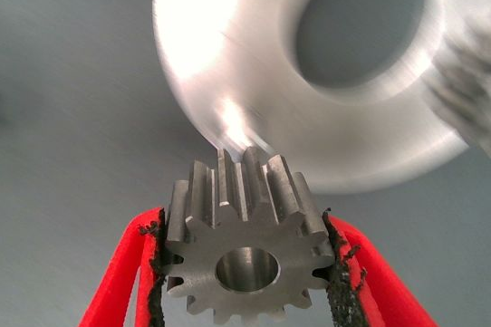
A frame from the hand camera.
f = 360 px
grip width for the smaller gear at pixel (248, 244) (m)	0.036
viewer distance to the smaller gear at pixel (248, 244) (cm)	8.0
